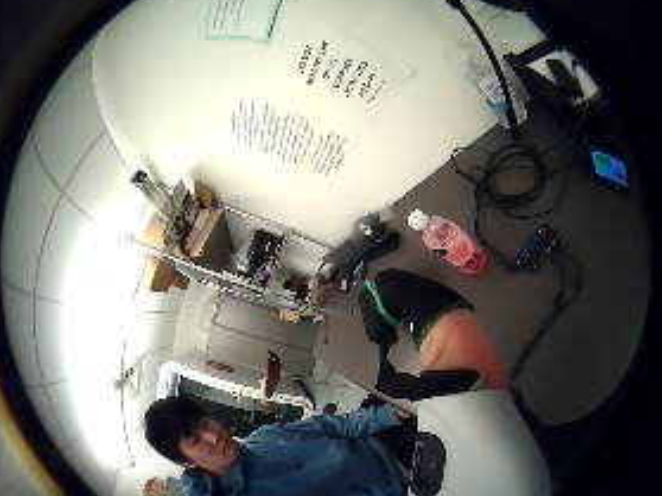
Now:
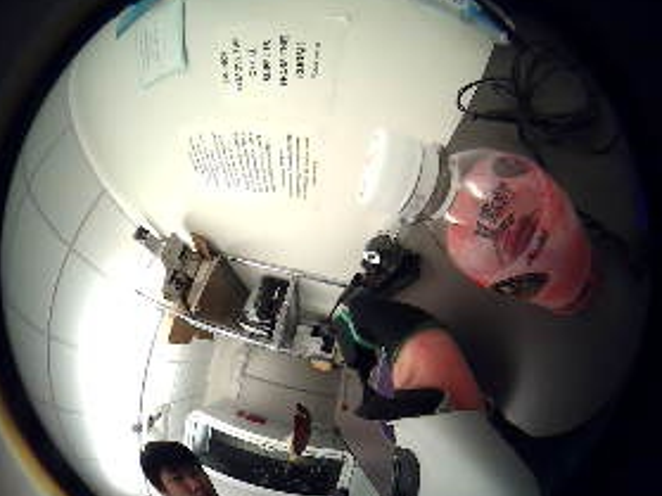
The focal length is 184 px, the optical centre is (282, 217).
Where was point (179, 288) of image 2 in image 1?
[178, 234]
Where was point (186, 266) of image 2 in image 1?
[187, 213]
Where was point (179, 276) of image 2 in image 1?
[180, 222]
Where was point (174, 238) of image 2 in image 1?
[180, 184]
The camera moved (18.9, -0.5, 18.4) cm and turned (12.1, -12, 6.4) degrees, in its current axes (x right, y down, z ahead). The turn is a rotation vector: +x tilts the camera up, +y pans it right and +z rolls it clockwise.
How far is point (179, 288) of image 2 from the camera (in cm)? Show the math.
Same point in image 1: (178, 234)
Lens distortion: too large to triangulate
Depth by eye ~ 87.2 cm
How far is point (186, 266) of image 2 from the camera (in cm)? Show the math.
Same point in image 1: (187, 213)
Lens distortion: too large to triangulate
Depth by eye ~ 90.3 cm
